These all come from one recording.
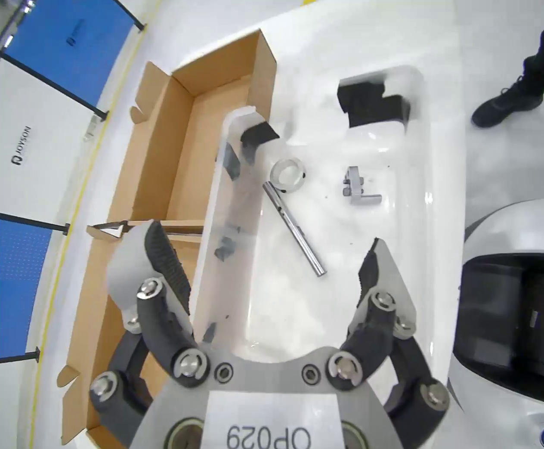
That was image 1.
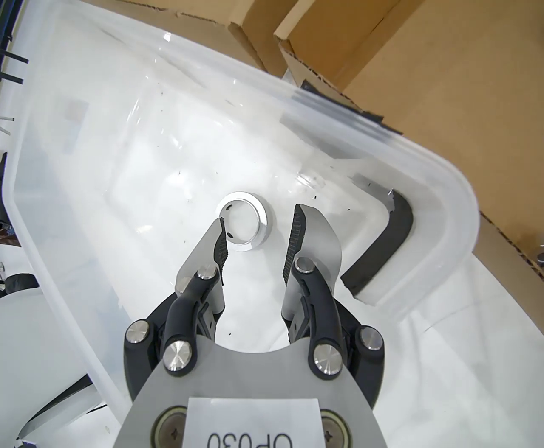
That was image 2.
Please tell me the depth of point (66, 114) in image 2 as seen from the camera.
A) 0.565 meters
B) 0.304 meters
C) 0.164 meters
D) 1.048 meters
B
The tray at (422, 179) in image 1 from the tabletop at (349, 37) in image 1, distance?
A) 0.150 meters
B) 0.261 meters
B
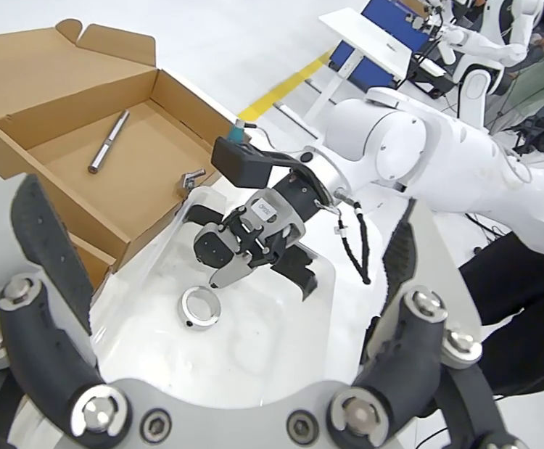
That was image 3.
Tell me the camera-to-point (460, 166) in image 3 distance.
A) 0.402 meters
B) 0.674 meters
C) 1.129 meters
A
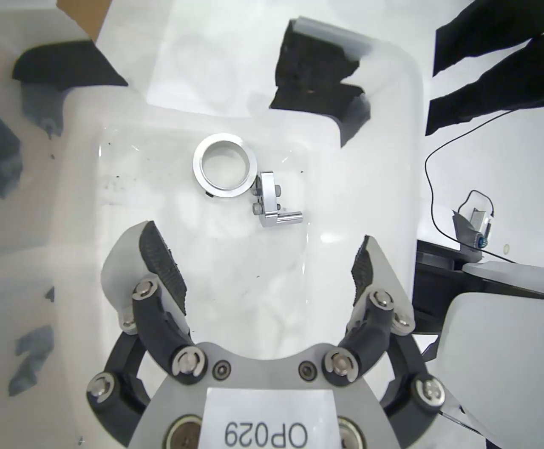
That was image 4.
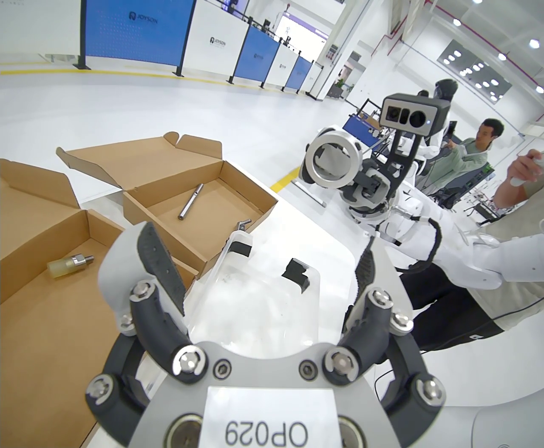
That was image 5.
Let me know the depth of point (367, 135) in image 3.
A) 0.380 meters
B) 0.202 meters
A
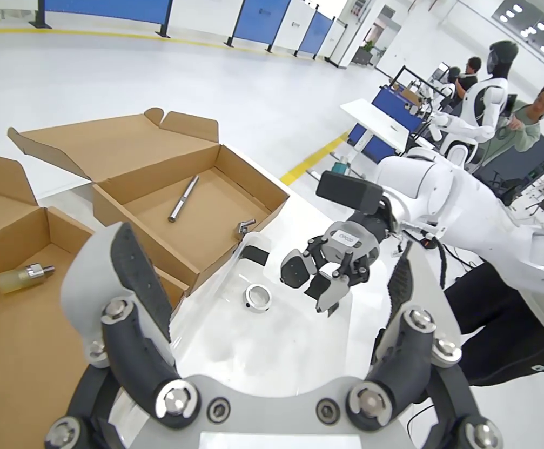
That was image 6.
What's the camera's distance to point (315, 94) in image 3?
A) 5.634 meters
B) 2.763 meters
B
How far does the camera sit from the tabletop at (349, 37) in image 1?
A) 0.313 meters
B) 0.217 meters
A
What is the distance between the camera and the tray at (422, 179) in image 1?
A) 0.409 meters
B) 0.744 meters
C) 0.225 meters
C
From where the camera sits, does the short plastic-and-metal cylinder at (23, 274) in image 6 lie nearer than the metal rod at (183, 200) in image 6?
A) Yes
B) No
A
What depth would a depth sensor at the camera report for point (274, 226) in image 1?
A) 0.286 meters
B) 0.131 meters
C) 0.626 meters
A
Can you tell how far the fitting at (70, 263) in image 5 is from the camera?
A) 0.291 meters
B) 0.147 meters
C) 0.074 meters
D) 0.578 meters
A
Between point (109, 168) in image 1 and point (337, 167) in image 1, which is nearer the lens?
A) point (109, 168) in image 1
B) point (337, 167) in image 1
B
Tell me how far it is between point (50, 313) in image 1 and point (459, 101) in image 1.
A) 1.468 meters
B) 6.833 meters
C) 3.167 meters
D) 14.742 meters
C
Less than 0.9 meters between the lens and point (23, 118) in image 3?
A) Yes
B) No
A
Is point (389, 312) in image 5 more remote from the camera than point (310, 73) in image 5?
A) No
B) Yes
A
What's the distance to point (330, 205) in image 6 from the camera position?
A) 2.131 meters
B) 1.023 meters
A
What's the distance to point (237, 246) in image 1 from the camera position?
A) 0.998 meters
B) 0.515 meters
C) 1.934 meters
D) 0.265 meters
D
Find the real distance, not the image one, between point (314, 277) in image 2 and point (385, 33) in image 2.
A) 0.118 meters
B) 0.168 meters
B
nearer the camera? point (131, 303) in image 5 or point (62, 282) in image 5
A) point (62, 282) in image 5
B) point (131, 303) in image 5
B
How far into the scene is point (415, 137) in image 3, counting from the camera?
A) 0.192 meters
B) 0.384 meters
B
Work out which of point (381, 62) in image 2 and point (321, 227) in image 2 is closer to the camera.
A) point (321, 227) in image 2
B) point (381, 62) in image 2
A
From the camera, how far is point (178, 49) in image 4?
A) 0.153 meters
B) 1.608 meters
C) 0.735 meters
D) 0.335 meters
A
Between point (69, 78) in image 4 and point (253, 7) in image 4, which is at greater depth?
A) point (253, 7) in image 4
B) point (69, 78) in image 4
A
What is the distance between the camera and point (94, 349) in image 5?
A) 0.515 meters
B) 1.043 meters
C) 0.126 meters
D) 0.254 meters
D
